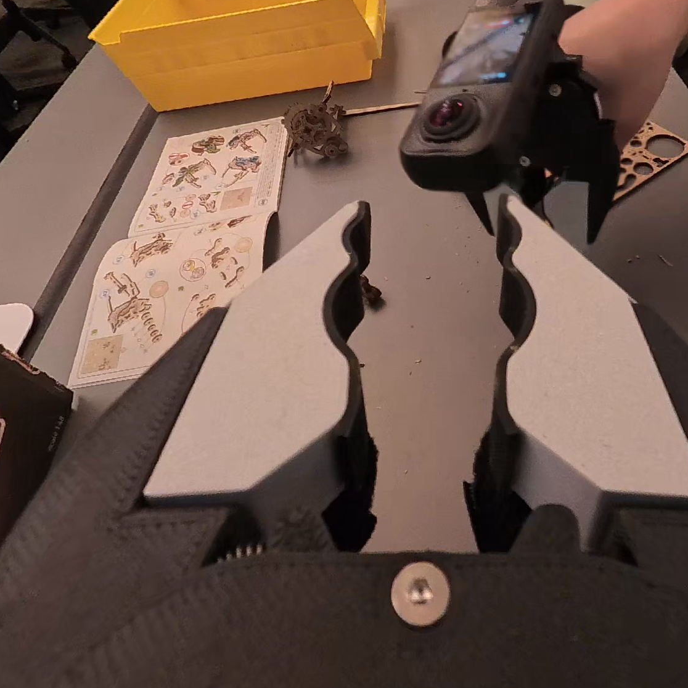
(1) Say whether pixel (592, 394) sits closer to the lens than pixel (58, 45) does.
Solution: Yep.
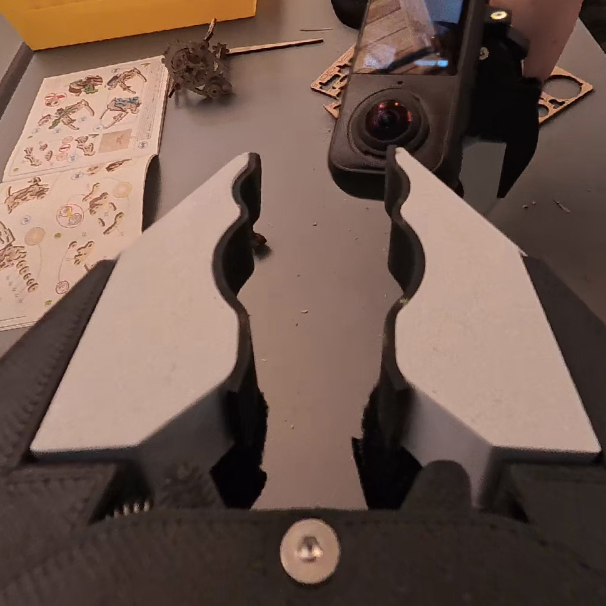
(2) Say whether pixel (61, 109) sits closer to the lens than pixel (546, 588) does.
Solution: Nope.
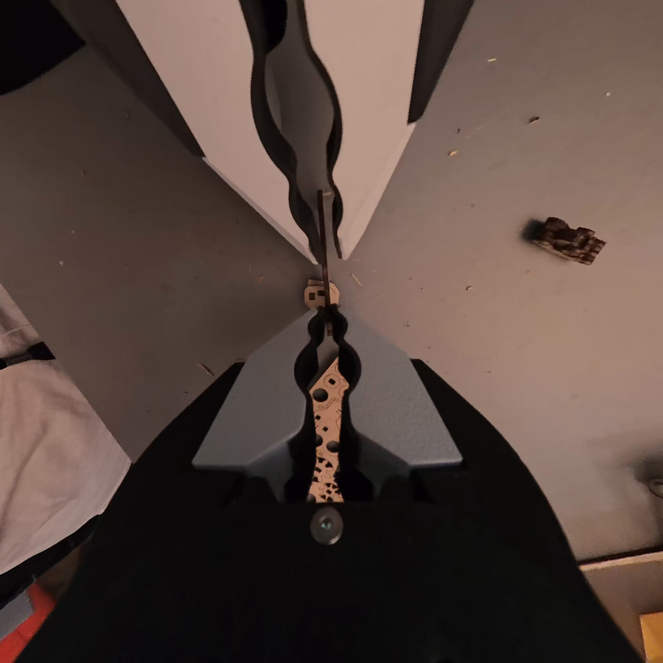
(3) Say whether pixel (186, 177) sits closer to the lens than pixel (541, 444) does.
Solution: Yep.
